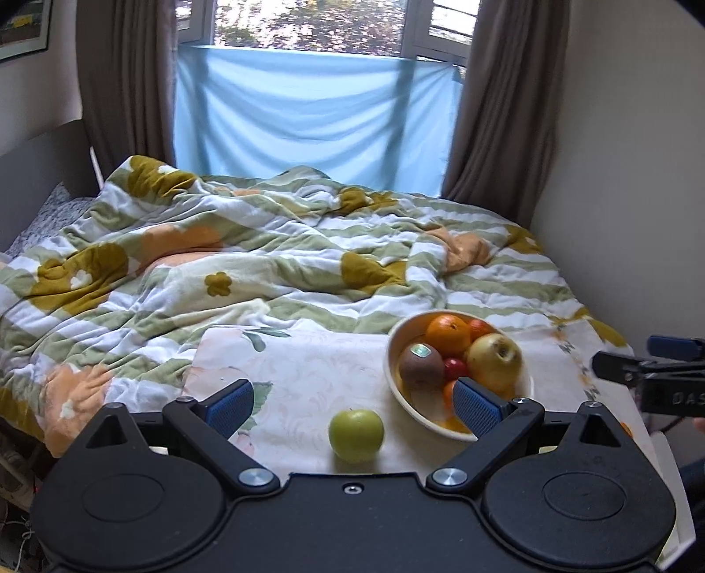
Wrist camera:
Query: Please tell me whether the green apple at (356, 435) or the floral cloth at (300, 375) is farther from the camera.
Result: floral cloth
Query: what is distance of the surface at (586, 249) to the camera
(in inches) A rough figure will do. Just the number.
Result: 39
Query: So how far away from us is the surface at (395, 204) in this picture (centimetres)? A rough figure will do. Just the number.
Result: 112
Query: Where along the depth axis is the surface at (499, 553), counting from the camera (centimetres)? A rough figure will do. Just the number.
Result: 4
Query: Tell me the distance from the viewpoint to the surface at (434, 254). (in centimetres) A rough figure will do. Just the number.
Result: 86
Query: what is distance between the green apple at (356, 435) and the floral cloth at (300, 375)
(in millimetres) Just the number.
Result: 120
